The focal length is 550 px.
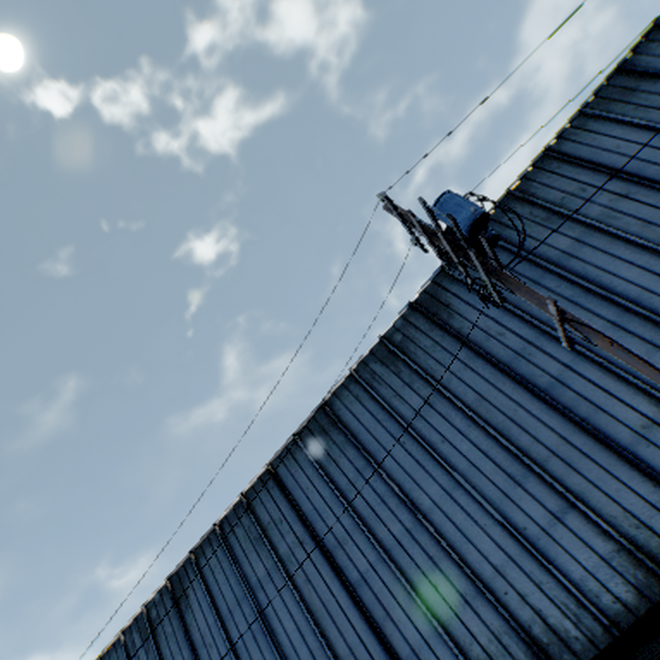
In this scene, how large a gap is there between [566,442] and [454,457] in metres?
2.70

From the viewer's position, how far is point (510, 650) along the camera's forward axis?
40.9 feet

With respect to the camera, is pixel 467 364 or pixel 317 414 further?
pixel 317 414

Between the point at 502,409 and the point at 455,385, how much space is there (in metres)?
1.49

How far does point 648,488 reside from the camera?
41.2 feet

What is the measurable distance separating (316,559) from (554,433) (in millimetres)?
7382

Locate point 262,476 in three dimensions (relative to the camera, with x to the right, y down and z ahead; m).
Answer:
(-2.34, 5.04, 18.55)

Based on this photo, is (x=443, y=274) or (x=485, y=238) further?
(x=443, y=274)

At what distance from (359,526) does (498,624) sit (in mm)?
4302

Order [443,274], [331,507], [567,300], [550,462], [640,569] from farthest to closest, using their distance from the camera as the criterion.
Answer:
[443,274]
[331,507]
[567,300]
[550,462]
[640,569]

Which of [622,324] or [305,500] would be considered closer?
[622,324]

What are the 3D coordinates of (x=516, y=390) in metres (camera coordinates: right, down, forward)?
(4.70, 1.60, 15.08)

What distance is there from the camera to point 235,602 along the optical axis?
666 inches

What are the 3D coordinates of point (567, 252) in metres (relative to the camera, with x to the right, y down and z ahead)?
(6.22, -2.02, 16.04)

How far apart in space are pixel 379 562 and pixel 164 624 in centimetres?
873

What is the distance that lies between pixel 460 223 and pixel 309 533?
1086 cm

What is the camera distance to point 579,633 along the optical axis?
12.0 meters

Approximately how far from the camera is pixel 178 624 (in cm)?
1778

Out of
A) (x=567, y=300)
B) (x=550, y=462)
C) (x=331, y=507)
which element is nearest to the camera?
(x=550, y=462)

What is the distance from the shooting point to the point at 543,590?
41.6 feet

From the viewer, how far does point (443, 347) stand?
16849 millimetres

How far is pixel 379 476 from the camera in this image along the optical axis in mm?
16113

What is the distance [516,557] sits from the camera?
43.5 feet
